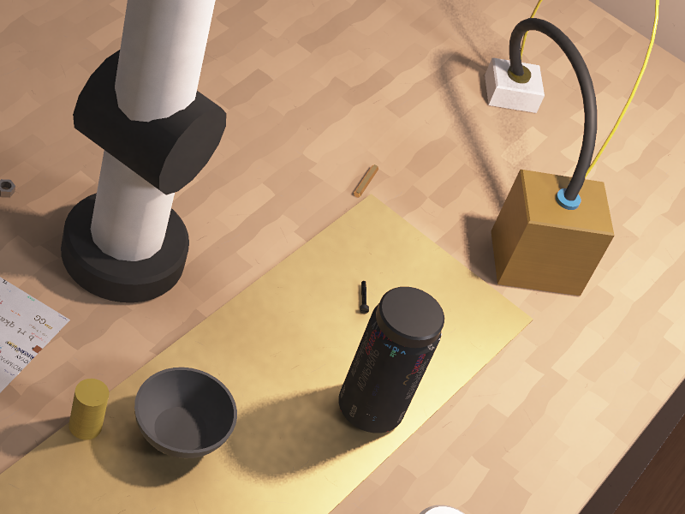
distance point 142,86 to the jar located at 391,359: 0.31 m.
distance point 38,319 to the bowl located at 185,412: 0.16 m.
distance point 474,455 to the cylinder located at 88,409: 0.36 m.
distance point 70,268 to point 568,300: 0.51 m.
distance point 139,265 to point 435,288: 0.31 m.
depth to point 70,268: 1.40 m.
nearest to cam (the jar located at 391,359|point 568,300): The jar located at 391,359.
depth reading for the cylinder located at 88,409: 1.27 m.
